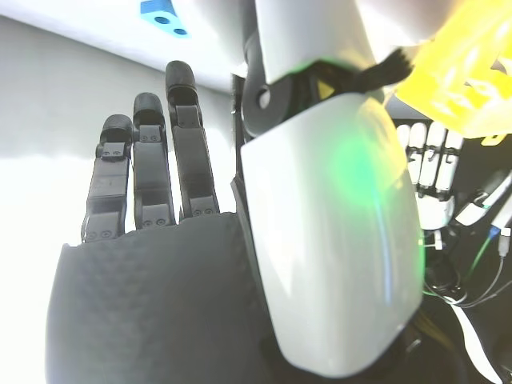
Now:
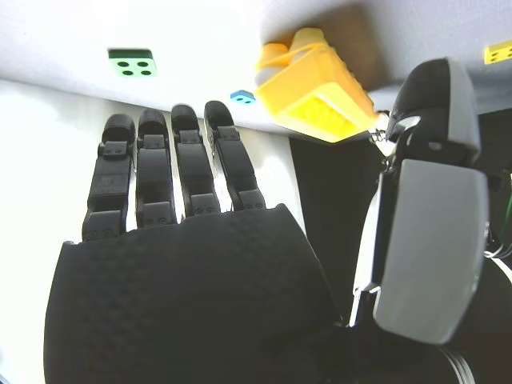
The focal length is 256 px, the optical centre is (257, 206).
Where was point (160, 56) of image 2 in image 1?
out of view
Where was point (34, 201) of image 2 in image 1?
out of view
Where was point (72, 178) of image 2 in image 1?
out of view
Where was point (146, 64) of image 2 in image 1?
out of view
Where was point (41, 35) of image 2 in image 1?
out of view
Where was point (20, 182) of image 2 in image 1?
out of view
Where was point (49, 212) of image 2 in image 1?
out of view
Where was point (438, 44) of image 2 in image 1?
out of view
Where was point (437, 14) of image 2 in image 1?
out of view
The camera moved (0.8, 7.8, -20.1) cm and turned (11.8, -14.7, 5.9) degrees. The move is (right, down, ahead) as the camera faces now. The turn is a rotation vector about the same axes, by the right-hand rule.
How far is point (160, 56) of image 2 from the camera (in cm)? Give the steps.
Same point in image 1: out of view, so can't triangulate
Estimated depth ≈ 28.4 cm
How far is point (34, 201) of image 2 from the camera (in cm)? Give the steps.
Same point in image 1: out of view, so can't triangulate
Estimated depth ≈ 32.0 cm
